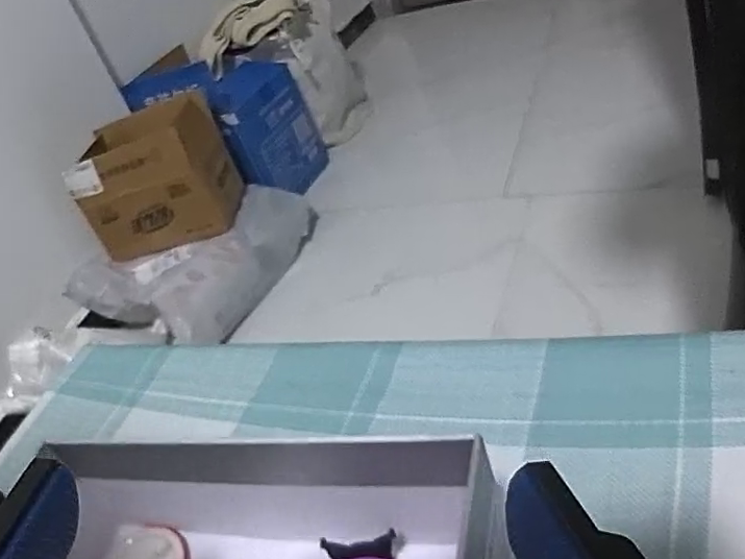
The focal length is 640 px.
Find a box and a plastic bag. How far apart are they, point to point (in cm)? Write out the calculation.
Box: at (159, 184), depth ≈ 109.4 cm
Plastic bag: at (200, 287), depth ≈ 106.6 cm
Difference in the image plane ≈ 19.6 cm
Depth difference = 109.4 − 106.6 = 2.8 cm
Straight-line distance = √(difference in the image plane² + depth difference²) = √(19.6² + 2.8²) = 19.8 cm
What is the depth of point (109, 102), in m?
1.30
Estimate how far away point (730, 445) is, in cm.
18.6
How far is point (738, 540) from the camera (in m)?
0.16
